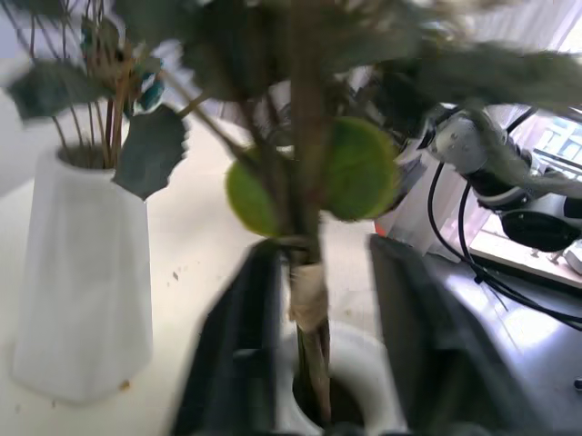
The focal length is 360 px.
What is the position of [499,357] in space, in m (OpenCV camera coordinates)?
(0.038, 0.025, 0.065)

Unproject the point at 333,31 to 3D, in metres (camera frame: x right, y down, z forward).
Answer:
(0.009, -0.039, 0.074)

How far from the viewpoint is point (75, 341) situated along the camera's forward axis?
0.189 m

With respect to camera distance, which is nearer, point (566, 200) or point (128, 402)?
point (128, 402)

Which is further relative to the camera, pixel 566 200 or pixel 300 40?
pixel 566 200

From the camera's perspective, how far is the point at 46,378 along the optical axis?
0.200 meters

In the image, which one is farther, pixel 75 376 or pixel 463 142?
pixel 463 142

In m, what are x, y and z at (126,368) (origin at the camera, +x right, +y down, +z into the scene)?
(-0.104, 0.094, 0.224)

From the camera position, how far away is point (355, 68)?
82 mm

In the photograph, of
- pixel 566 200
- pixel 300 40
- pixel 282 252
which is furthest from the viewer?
pixel 566 200

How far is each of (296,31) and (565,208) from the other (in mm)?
354

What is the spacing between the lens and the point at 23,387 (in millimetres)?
212

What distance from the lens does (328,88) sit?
8.1 cm

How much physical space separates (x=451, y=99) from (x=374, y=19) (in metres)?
0.035

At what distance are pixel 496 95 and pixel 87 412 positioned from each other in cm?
25.8

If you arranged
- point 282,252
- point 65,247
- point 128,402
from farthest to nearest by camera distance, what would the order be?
1. point 128,402
2. point 65,247
3. point 282,252

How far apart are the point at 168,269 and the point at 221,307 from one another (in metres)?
0.271

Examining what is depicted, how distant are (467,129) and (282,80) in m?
0.298

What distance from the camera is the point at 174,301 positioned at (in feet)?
0.979

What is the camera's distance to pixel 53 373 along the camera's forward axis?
197 mm

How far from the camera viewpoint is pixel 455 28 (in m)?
0.085

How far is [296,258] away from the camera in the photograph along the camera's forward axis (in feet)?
0.325

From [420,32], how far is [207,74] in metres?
0.051
